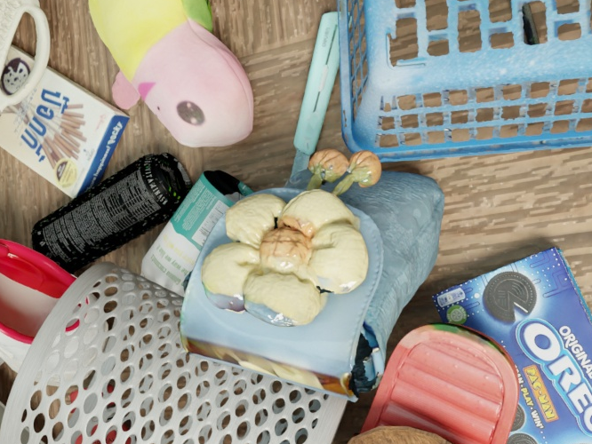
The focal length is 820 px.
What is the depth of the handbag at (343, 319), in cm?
48.5
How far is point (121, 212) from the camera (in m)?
0.62
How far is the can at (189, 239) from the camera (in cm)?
60.9
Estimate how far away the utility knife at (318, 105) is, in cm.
59.1
